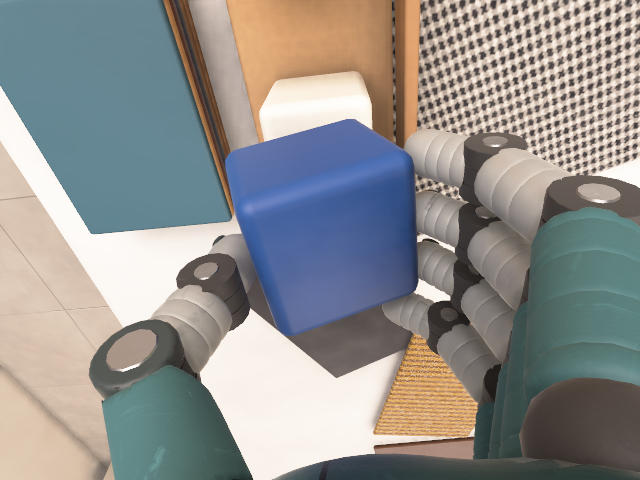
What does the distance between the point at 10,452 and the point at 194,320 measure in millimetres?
2325

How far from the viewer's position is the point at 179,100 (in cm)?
23.1

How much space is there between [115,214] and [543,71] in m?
0.335

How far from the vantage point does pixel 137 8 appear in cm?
20.2

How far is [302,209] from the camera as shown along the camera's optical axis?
0.360 ft

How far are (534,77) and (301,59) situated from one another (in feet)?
0.549

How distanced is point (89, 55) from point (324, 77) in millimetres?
141

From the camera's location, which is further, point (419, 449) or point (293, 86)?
point (419, 449)

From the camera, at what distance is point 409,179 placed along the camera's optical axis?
116mm

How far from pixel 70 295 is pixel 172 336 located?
1.619 m

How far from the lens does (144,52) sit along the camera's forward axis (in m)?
0.215

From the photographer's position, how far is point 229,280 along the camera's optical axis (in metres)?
0.118

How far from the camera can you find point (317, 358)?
1.476 feet

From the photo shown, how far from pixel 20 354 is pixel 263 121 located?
2037 millimetres

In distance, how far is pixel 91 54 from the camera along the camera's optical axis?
21.6 centimetres

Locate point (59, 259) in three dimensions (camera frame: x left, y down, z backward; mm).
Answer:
(939, 70, -1304)

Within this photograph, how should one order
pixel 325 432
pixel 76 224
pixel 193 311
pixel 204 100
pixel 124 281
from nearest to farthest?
1. pixel 193 311
2. pixel 204 100
3. pixel 76 224
4. pixel 124 281
5. pixel 325 432

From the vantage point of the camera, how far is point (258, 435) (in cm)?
57.6

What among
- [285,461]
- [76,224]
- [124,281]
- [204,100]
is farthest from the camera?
[285,461]

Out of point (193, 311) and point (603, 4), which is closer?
point (193, 311)

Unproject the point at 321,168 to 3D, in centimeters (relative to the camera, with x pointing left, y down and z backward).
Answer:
(0.0, -2.2, -11.4)

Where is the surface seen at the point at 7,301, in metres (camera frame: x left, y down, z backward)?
(1.238, 0.244, -1.434)

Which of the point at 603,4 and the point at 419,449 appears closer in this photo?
the point at 603,4
